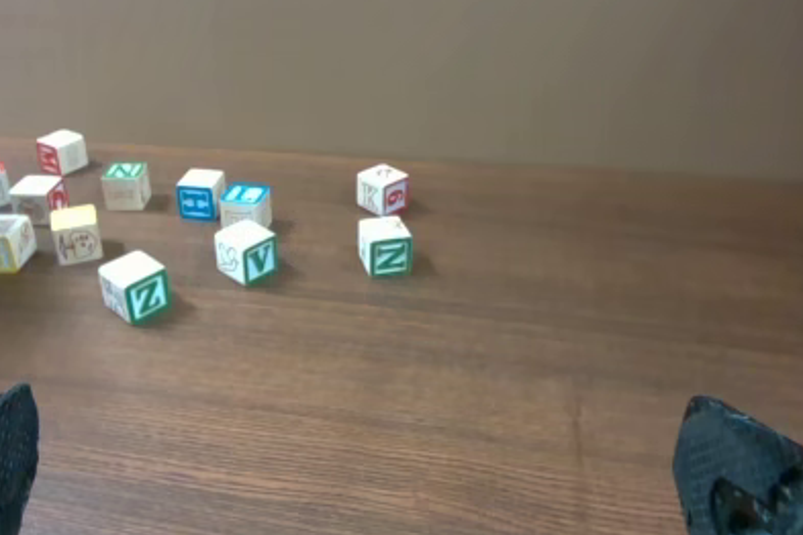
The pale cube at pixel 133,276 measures 0.044 m across.
